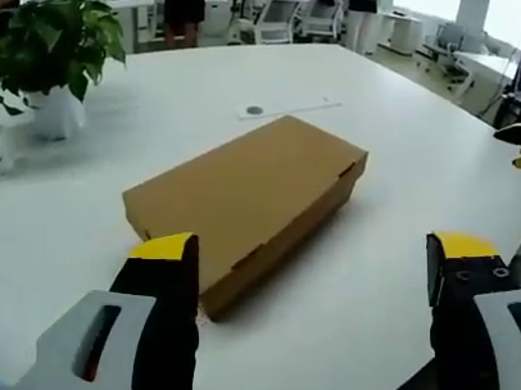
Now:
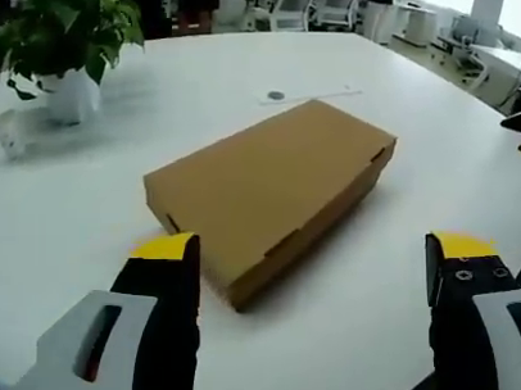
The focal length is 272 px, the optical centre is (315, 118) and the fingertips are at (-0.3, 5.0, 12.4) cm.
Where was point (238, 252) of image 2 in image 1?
[208, 264]
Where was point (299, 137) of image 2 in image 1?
[271, 154]
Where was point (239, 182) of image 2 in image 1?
[211, 198]
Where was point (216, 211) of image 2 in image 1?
[192, 224]
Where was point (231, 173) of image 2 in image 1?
[204, 190]
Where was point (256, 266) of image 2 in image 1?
[223, 278]
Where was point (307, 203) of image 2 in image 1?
[274, 218]
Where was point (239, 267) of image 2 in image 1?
[210, 279]
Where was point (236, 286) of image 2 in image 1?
[206, 298]
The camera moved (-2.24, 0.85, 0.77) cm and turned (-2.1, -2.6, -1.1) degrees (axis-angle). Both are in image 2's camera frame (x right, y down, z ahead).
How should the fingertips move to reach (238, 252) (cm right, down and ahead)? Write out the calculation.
In image 1: (208, 264)
Lens distortion: too large to triangulate
Depth by eye ≈ 19.7 cm
Right of the camera ≈ -6.3 cm
Down from the camera ≈ 10.9 cm
From the fingertips = (right, down, depth) - fingertips = (-6.3, 10.9, 19.7) - (-0.3, 5.0, 12.4) = (-6.0, 5.9, 7.3) cm
Between the fingers? no
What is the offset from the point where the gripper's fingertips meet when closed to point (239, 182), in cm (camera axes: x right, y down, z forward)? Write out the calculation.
In image 1: (211, 198)
Lens distortion: too large to triangulate
Depth by eye ≈ 26.6 cm
Right of the camera ≈ -7.8 cm
Down from the camera ≈ 6.6 cm
From the fingertips = (right, down, depth) - fingertips = (-7.8, 6.6, 26.6) - (-0.3, 5.0, 12.4) = (-7.5, 1.6, 14.2) cm
Between the fingers? no
